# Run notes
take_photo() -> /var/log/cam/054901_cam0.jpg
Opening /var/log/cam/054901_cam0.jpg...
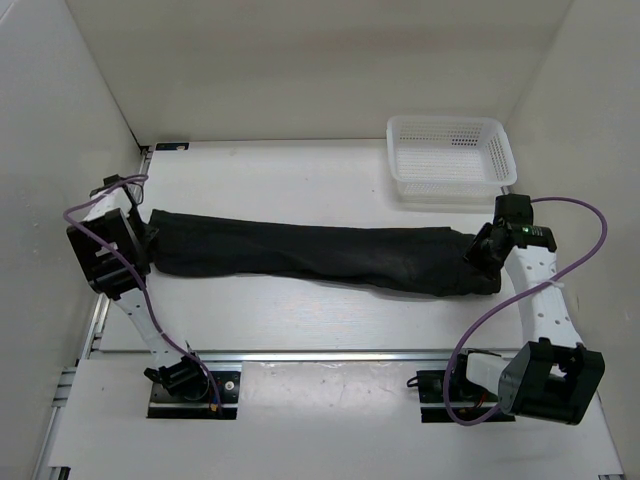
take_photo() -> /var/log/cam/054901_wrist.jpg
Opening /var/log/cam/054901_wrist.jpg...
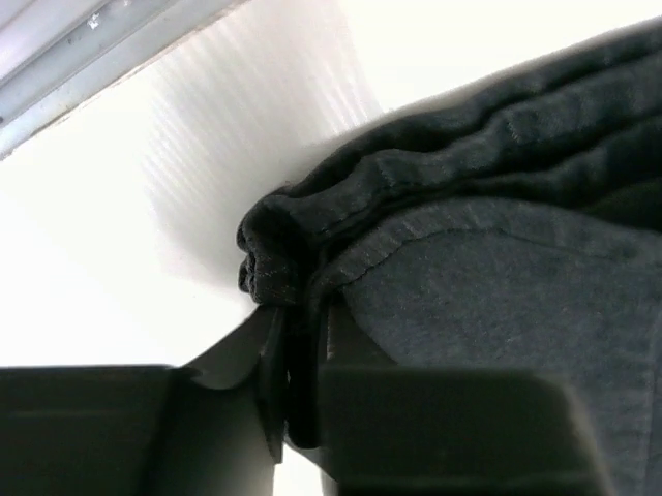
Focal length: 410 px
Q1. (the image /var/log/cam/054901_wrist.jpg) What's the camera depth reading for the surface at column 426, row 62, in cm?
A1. 9.7

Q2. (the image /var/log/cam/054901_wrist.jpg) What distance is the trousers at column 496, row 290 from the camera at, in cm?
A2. 12.4

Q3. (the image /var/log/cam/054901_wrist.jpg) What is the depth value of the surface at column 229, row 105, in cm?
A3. 11.1

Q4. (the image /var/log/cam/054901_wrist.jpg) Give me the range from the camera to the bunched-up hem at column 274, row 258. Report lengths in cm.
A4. 11.9

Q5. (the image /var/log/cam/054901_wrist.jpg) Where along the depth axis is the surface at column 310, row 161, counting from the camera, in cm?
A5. 11.9

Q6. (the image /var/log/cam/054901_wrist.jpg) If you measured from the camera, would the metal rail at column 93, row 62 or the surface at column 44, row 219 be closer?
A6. metal rail at column 93, row 62

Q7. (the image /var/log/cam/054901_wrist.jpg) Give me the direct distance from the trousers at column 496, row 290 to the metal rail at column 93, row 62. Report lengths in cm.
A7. 13.2

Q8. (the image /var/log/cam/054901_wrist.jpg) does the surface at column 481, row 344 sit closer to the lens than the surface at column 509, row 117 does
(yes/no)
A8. No

